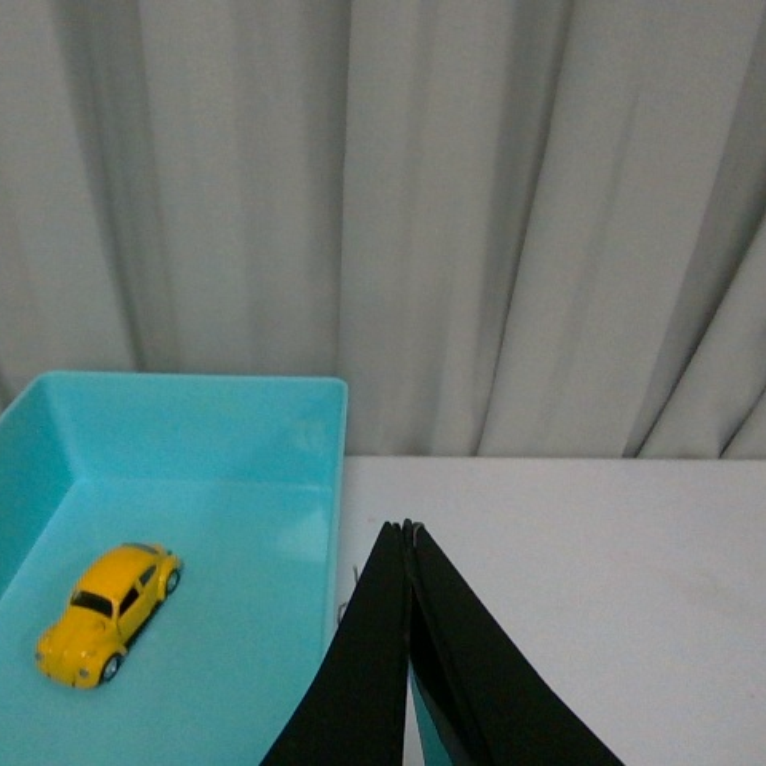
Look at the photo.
Input: Counting pixel columns from the left edge, does the toy come after the middle column?
Output: no
Input: Should a centred tool travel away from or towards the right side of the frame to grab the toy?
Output: away from
